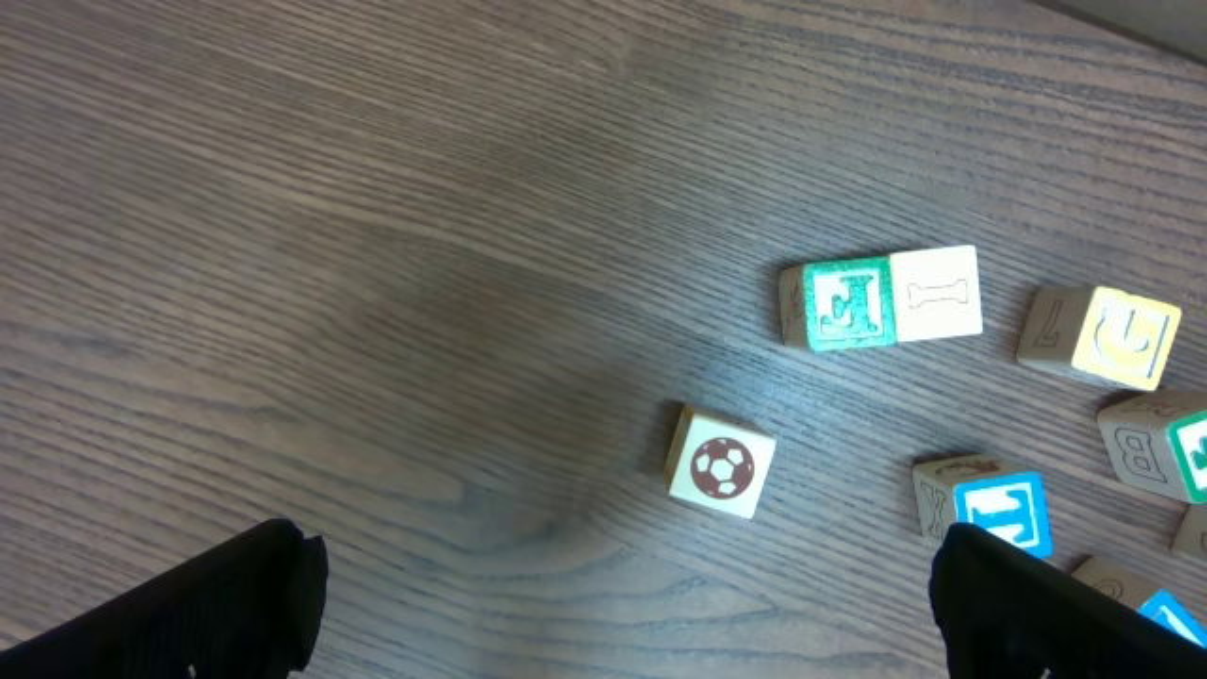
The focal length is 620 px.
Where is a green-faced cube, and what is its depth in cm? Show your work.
Location: (836, 293)
Endpoints: (833, 263), (840, 347)
Size in the image = sqrt((840 - 833)^2 + (347 - 263)^2) = 84 px
Physical size ≈ 2.9 cm
Depth = focal length * physical size / size in the image = 620 * 2.9 / 84 = 21.4 cm
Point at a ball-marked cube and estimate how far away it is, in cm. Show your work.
Location: (719, 461)
Endpoints: (705, 507), (731, 418)
Size in the image = sqrt((731 - 705)^2 + (507 - 418)^2) = 93 px
Physical size ≈ 3.2 cm
Depth = focal length * physical size / size in the image = 620 * 3.2 / 93 = 21.3 cm
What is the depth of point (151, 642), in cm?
6.9
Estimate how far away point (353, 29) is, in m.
0.240
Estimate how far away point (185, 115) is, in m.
0.241
